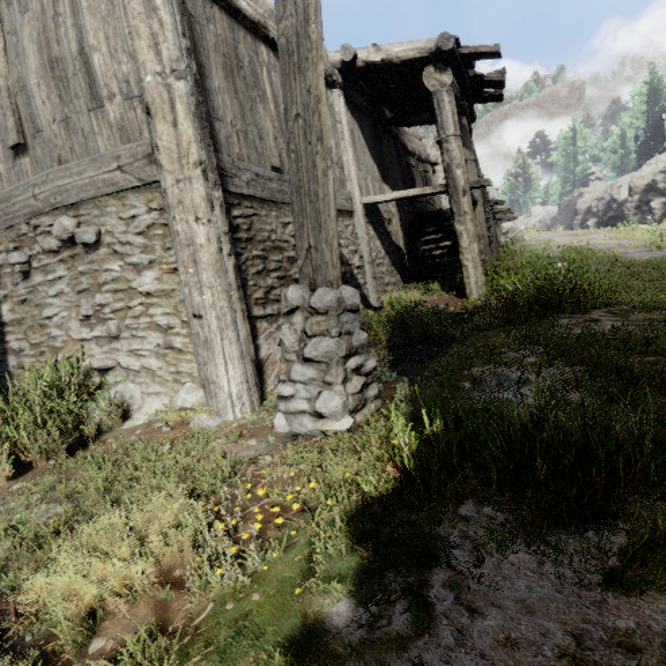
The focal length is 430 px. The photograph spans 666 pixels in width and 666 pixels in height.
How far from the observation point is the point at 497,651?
5.10ft

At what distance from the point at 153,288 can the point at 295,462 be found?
8.56 ft

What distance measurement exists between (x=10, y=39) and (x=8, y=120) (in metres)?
0.92

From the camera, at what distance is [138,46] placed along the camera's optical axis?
422 centimetres

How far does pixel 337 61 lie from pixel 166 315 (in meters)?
6.87

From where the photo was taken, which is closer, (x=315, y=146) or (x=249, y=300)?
(x=315, y=146)

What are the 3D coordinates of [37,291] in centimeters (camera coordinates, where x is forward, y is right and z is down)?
(549, -355, -51)

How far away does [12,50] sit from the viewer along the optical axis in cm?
506

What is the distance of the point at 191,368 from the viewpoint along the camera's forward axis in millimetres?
4576

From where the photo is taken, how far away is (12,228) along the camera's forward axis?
546 cm

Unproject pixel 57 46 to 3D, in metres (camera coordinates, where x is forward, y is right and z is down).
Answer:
(4.73, -2.88, -3.02)

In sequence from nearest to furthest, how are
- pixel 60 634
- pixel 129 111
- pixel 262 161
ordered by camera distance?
pixel 60 634
pixel 129 111
pixel 262 161

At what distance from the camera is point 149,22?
165 inches

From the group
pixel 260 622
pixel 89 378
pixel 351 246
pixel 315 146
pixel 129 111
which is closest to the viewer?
pixel 260 622

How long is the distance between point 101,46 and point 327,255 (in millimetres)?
3268

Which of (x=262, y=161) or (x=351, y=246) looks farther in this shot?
(x=351, y=246)

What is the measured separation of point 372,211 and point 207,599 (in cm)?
863

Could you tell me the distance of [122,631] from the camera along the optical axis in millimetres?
2113

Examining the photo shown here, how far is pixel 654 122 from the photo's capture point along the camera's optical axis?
40.0 meters

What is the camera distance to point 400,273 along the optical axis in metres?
11.1

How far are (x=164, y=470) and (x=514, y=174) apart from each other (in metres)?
75.0

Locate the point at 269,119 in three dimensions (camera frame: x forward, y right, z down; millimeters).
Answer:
(6047, -861, -2977)

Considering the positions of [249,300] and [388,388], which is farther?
[249,300]
